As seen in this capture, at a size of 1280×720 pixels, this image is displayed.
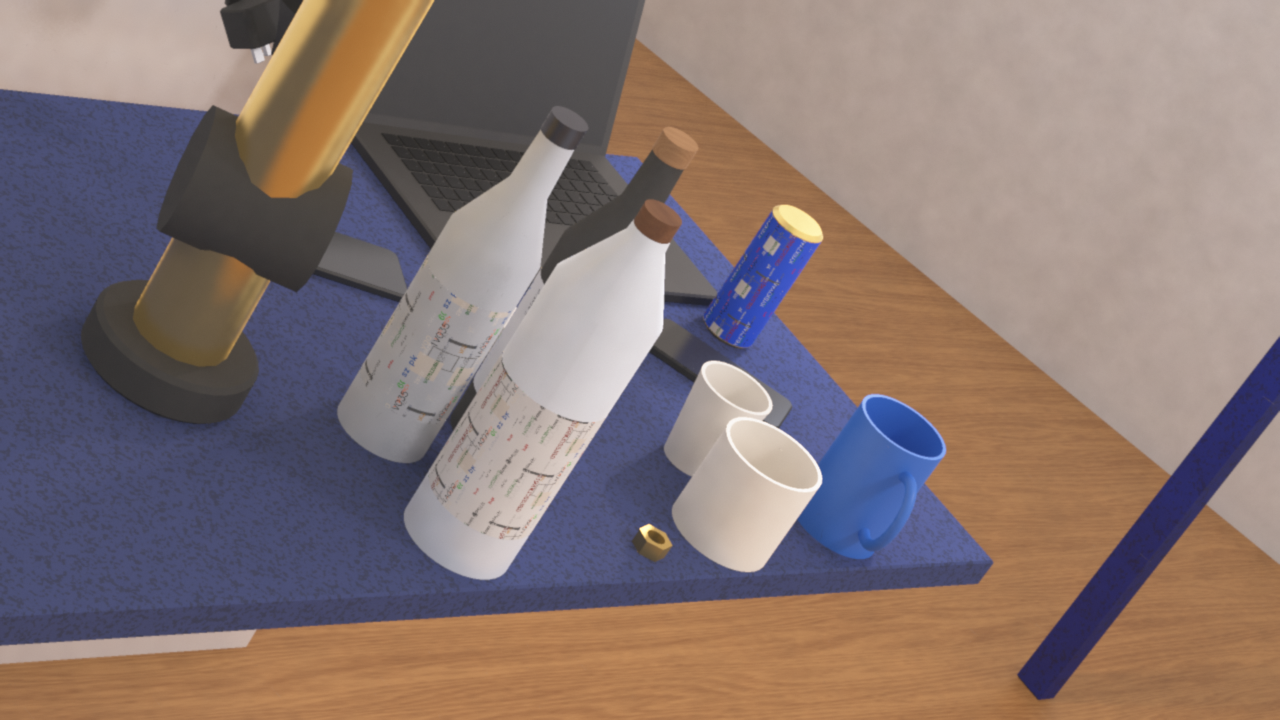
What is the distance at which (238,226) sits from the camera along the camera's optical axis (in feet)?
6.445

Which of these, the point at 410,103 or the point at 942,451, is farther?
the point at 410,103

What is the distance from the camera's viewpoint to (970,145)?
5.123 meters

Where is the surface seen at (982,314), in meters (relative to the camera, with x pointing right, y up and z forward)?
(0.626, 0.083, 5.175)

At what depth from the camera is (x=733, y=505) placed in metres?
2.252

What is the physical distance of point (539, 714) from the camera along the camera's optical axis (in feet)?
11.335

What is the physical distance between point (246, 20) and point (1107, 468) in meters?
2.886

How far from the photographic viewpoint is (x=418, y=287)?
209.3cm

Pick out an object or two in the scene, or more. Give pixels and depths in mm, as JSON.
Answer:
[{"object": "bottle", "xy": [457, 304], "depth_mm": 2074}, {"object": "nut", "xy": [651, 543], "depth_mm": 2217}]

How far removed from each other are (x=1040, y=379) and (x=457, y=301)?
314.8 cm

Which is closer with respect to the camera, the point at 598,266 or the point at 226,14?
the point at 598,266

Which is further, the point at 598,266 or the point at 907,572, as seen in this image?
the point at 907,572

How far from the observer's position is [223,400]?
2.039 metres

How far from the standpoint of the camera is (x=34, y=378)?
1.986m

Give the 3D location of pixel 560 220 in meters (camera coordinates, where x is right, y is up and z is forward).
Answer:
(-0.073, 0.128, 2.601)

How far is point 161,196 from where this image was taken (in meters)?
2.282

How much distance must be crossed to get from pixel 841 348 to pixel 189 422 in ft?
9.211

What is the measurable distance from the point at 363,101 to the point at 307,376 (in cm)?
31.5
